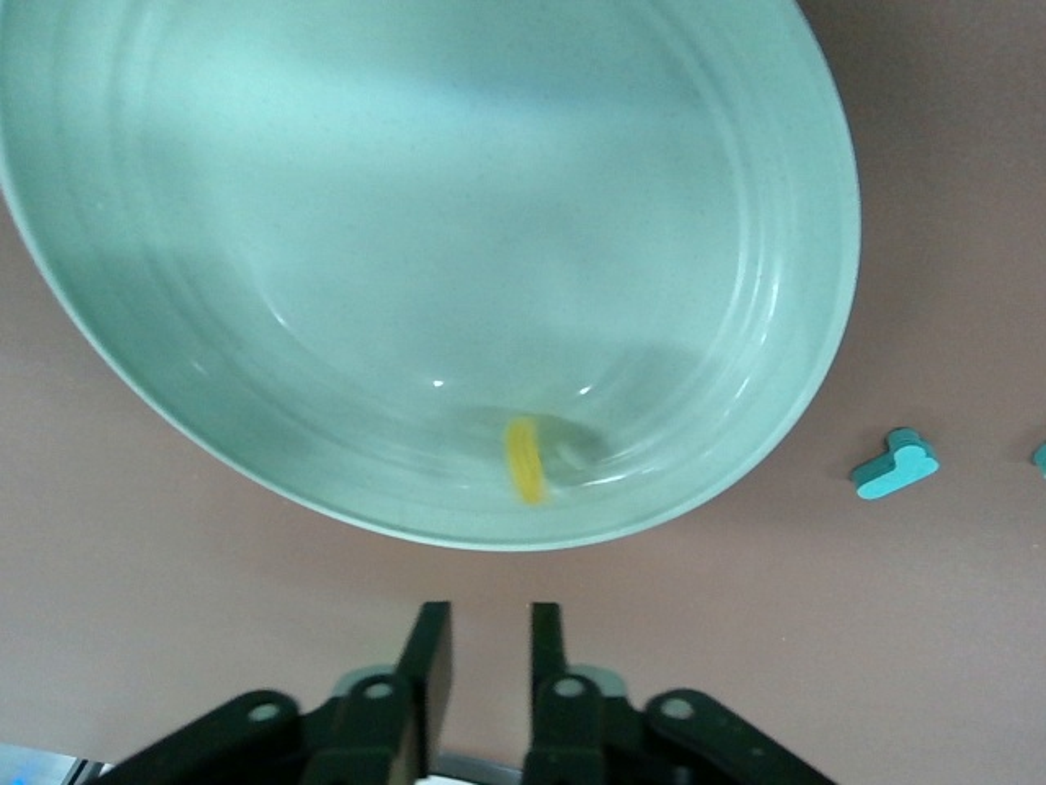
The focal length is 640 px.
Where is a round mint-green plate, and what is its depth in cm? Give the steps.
Position in the image: (362, 236)
Edge pixels: (44, 274), (855, 274)
Span in the image = 855 − 44 = 811 px
Real span ≈ 19.4 cm
Depth = focal length × real span / span in the image = 640 × 19.4 / 811 = 15.3 cm
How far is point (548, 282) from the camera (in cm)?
17.1
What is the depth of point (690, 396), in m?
0.184
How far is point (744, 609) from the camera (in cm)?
27.1
